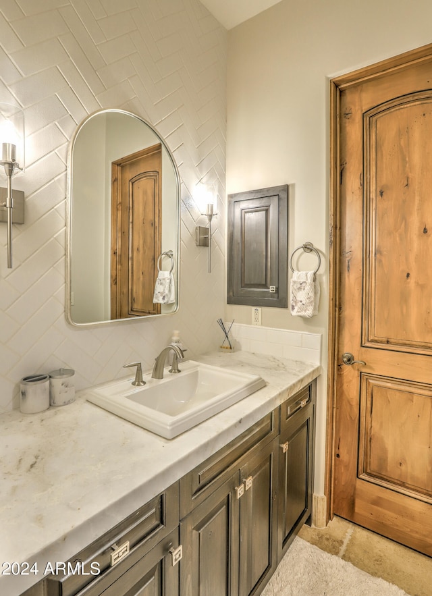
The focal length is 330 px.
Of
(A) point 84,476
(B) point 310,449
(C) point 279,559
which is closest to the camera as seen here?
(A) point 84,476

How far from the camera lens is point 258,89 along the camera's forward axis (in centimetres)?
207

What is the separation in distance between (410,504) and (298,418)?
755 mm

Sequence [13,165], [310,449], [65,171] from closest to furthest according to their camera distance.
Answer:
1. [13,165]
2. [65,171]
3. [310,449]

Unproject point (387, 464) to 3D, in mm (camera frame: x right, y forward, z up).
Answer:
(921, 1774, -894)

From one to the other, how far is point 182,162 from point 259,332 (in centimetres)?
111

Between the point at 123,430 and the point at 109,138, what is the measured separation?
3.97 ft

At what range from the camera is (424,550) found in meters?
1.67

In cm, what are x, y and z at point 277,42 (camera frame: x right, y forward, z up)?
(37, 198, 153)

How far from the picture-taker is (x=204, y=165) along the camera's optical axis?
2025 mm

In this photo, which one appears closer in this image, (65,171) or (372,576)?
(65,171)

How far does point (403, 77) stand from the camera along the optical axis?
1658mm

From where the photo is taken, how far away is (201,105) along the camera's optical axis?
78.0 inches

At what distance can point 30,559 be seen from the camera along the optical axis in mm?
595

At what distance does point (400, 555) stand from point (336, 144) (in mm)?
2183

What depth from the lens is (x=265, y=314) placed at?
81.3 inches

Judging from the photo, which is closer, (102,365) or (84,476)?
(84,476)

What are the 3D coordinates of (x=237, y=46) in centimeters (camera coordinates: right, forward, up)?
(14, 215, 163)

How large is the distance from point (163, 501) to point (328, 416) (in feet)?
4.14

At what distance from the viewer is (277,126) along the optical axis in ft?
6.52

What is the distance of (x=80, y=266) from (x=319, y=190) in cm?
131

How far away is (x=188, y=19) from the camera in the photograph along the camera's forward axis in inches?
73.7

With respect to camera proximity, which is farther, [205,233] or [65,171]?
[205,233]
